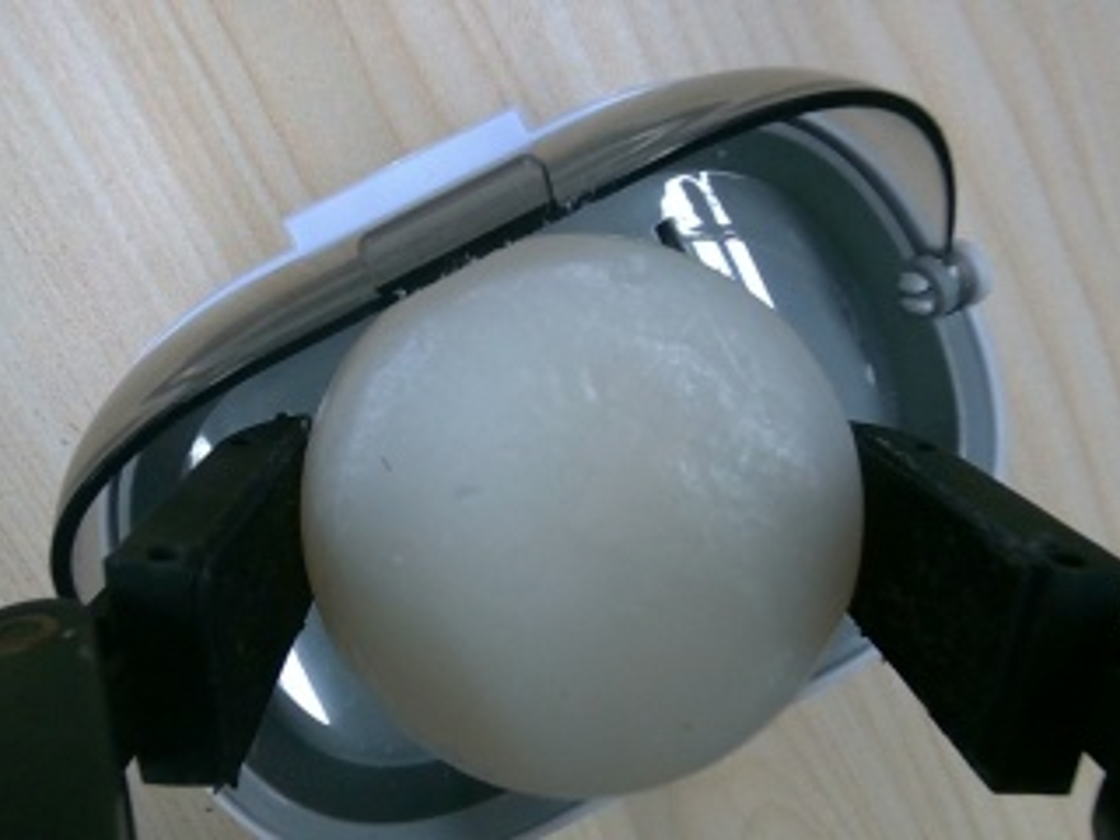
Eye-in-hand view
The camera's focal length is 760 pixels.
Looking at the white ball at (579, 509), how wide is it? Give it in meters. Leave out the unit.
0.059
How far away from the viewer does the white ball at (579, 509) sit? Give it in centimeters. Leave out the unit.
7.7
